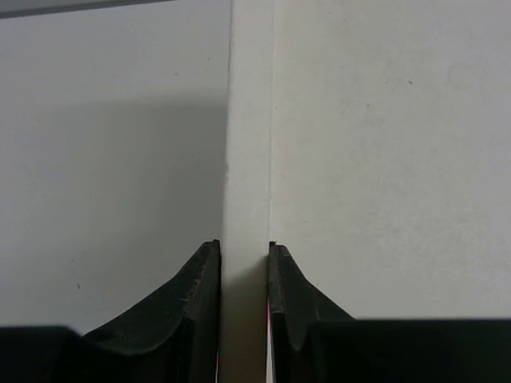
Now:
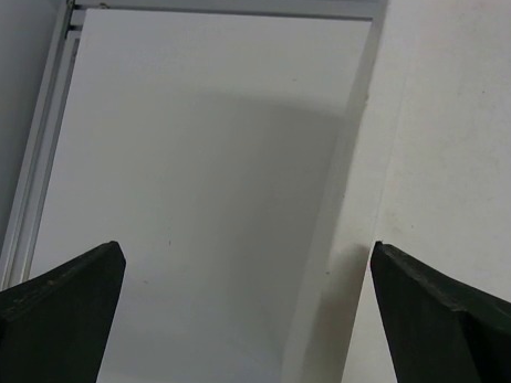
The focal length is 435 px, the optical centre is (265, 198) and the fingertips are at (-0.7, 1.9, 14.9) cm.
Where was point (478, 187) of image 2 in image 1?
[380, 220]
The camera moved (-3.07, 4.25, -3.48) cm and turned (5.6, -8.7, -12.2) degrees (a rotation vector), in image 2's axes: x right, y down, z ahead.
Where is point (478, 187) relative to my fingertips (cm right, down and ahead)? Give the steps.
Match in image 1: (380, 220)
Lens distortion: small
Without the rotation = (380, 220) rotated by (-5.6, 8.7, 12.2) degrees = (443, 298)
Parallax in y = 298 − 187 = 111 px
Pixels from centre = 298 − 198 = 100 px
Depth = (focal length × move down − pixels from centre × move ahead) ÷ parallax = (435 × 4.25 − 100 × (-3.48)) ÷ 111 = (1848.75 − (-348)) ÷ 111 = 2196.75 ÷ 111 = 19.8 cm
Right of the camera = (x − centre x) × depth ÷ focal length = (478 − 265) × 19.8 ÷ 435 = 9.7 cm
Down from the camera = (y − centre y) × depth ÷ focal length = (187 − 198) × 19.8 ÷ 435 = -0.5 cm
Offset = (right, down, depth) − fingertips = (9.7, -0.5, 19.8) − (-0.7, 1.9, 14.9) = (10.4, -2.4, 4.9) cm
Between the fingers? no
